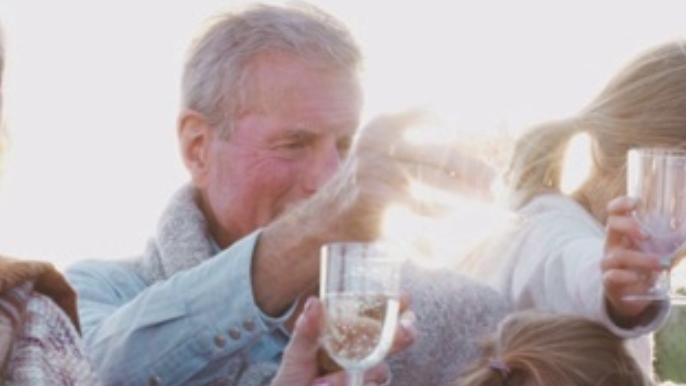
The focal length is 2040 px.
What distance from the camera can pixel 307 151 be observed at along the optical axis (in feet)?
15.4

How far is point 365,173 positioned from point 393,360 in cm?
98

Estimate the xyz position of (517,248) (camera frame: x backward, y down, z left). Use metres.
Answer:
(-4.52, 0.12, -0.38)

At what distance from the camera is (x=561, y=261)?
4250 millimetres

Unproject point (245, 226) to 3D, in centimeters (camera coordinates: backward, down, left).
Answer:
(-469, 8, 22)

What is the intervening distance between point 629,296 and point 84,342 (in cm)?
109

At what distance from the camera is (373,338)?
345 cm

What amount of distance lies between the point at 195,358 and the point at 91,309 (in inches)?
22.5

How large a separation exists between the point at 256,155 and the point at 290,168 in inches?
3.2

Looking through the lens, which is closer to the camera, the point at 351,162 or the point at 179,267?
the point at 351,162

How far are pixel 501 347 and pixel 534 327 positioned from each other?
87 mm

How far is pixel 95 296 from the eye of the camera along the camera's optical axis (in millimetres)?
4596

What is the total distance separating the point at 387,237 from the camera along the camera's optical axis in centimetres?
365

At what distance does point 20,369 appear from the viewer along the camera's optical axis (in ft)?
12.0

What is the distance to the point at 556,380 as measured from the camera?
13.7 feet

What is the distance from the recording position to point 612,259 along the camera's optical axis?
12.2ft

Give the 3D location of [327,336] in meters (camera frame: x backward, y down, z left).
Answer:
(-3.48, 0.24, 0.03)

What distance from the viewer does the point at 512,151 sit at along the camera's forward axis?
4.45 m

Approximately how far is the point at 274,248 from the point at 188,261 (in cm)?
67

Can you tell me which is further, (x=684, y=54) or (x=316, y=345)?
(x=684, y=54)

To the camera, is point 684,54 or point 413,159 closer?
point 413,159
